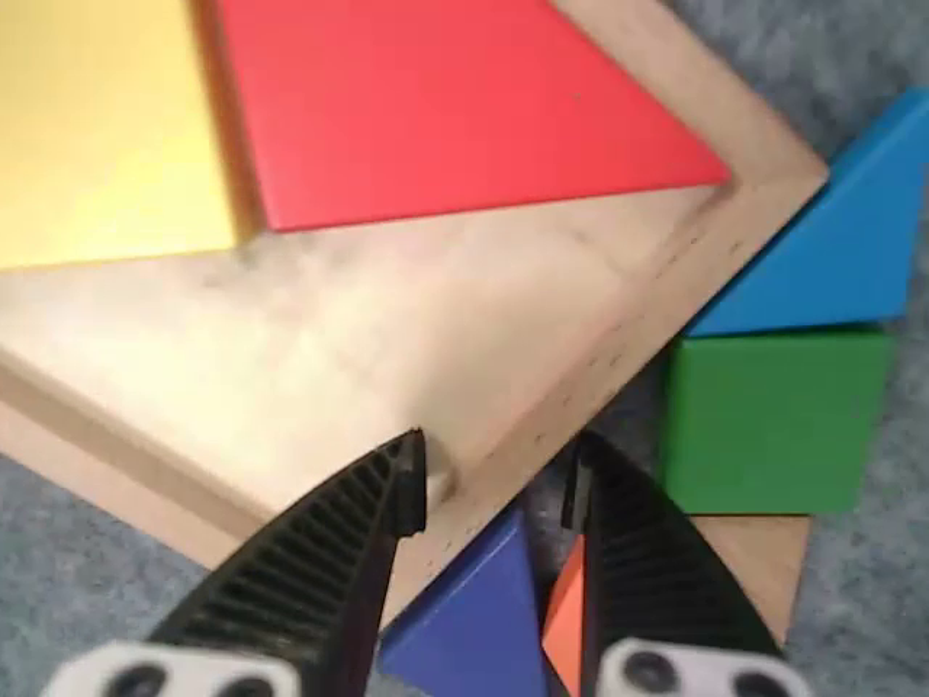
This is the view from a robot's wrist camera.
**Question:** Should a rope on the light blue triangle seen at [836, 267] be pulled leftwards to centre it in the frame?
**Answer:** yes

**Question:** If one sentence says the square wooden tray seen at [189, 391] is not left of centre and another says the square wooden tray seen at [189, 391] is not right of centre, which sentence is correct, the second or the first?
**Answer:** the second

